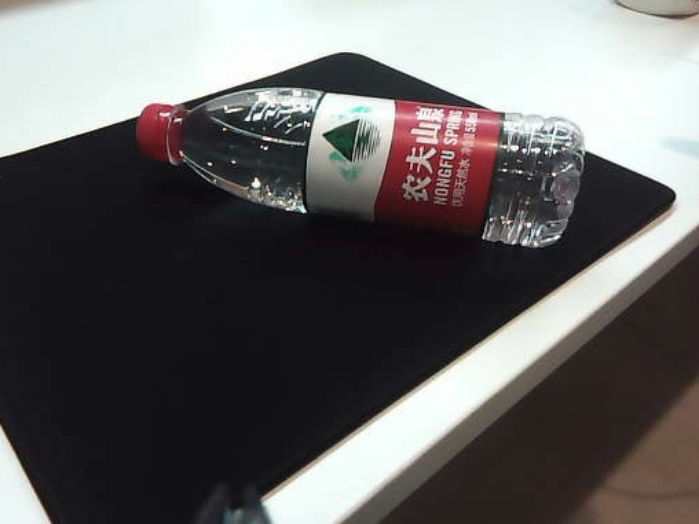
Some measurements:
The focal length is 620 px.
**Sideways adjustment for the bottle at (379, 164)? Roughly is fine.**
The left/right gap between the gripper fingers and the bottle at (379, 164) measures 0.05 meters right.

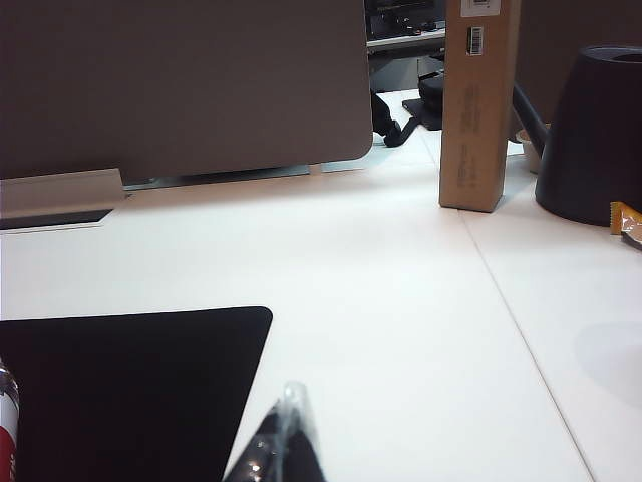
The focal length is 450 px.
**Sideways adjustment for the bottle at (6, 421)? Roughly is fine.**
The left/right gap between the gripper fingers and the bottle at (6, 421) measures 0.20 meters left.

